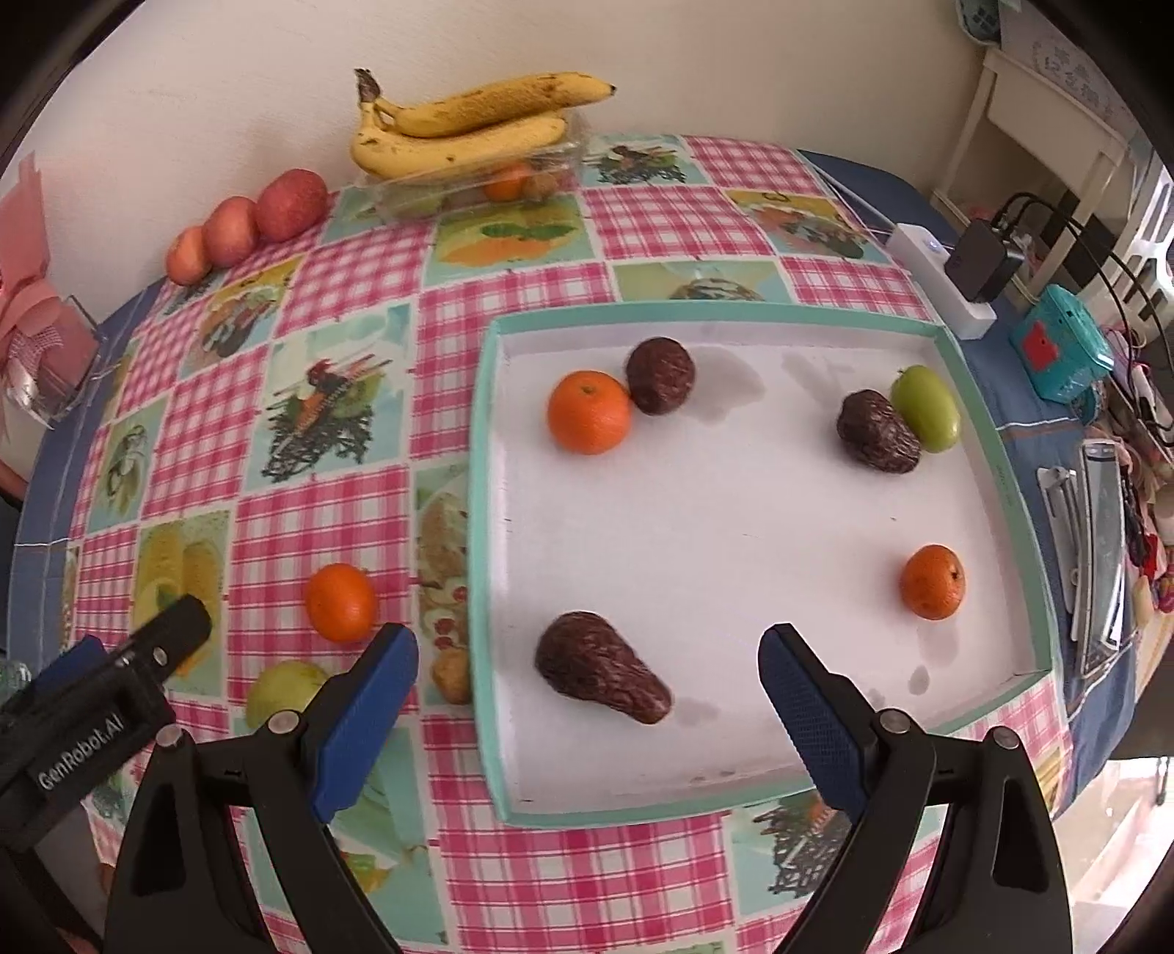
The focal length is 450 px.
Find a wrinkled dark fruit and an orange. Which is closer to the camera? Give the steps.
Wrinkled dark fruit: pixel (588, 664), depth ≈ 14.8 cm
Orange: pixel (588, 412), depth ≈ 18.3 cm
Compare the depths: 14.8 < 18.3
Closer to the camera: wrinkled dark fruit
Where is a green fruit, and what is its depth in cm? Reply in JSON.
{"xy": [923, 398], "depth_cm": 18.2}
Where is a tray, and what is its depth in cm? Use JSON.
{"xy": [731, 518], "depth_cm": 19.5}
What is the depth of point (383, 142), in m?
0.23
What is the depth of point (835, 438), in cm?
20.9
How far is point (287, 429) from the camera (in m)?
0.23
